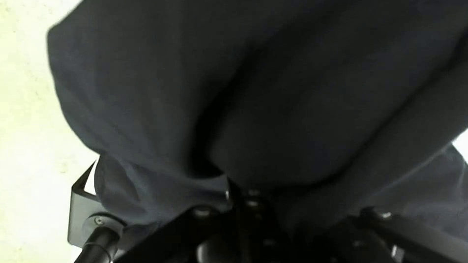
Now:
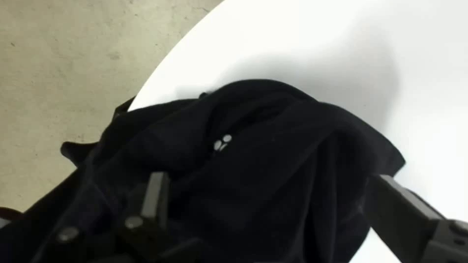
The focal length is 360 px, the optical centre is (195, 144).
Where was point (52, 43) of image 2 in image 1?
[24, 67]
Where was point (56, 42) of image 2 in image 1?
[28, 66]
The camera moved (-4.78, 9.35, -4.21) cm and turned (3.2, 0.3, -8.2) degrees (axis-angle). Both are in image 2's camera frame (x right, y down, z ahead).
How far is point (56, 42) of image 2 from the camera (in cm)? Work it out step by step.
Match in image 1: (28, 66)
Lens distortion: small
Without the rotation = (28, 66) rotated by (-3.2, -0.3, 8.2) degrees = (39, 64)
Disparity in y = 64 - 42 = 22 px
Pixels from centre = 64 - 144 = -80 px
Depth = (focal length * move down - pixels from centre * move ahead) / disparity = (360 * 9.35 - (-80) * (-4.21)) / 22 = (3366 - 336.8) / 22 = 3029.2 / 22 = 137.7 cm
